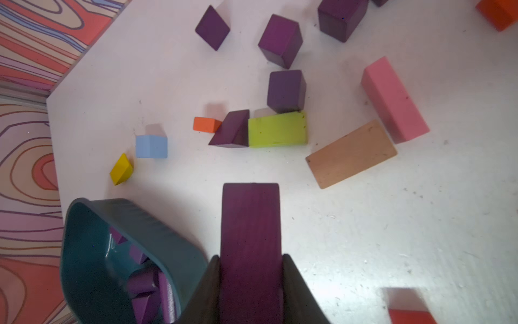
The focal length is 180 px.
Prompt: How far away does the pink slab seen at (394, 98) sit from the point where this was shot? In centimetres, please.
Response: The distance between the lens and the pink slab seen at (394, 98) is 13.5 centimetres.

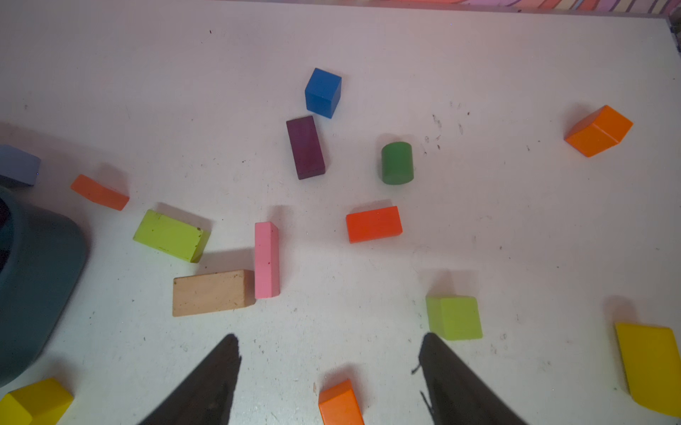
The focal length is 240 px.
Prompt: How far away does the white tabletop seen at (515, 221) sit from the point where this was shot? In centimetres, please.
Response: The distance between the lens and the white tabletop seen at (515, 221) is 24.3 centimetres.

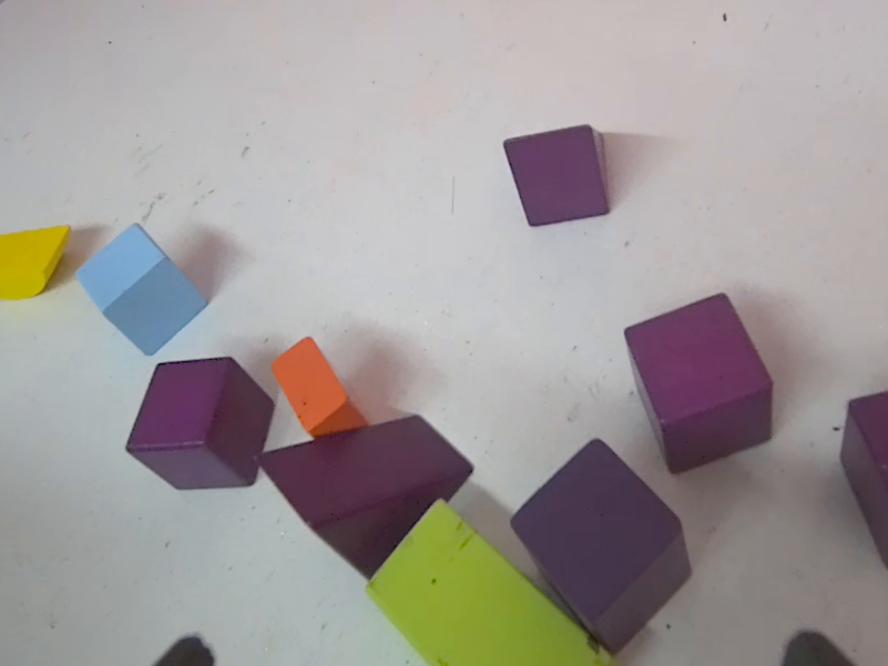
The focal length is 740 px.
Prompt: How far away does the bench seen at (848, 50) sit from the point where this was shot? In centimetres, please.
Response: The distance between the lens and the bench seen at (848, 50) is 29.0 centimetres.

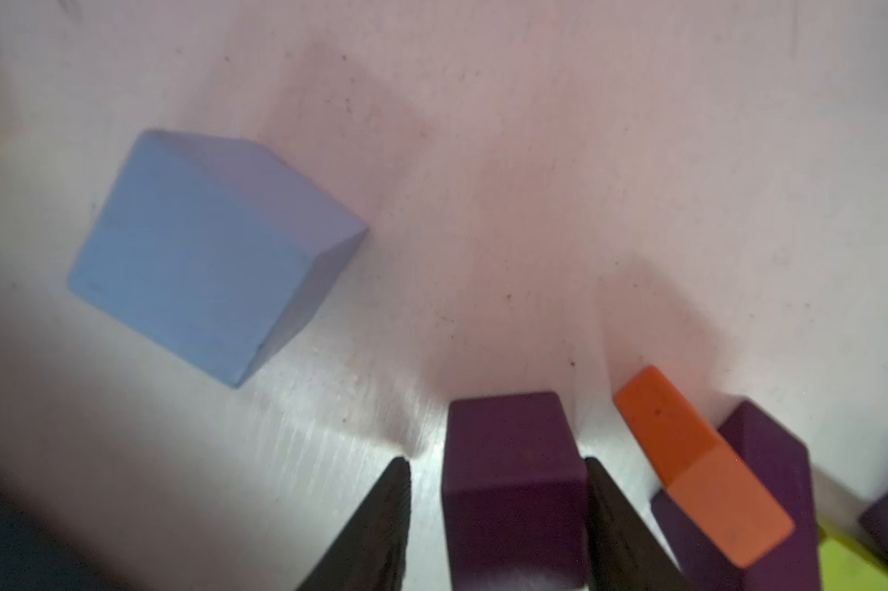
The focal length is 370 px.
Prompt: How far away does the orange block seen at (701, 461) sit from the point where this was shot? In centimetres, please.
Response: The distance between the lens and the orange block seen at (701, 461) is 7.4 centimetres.

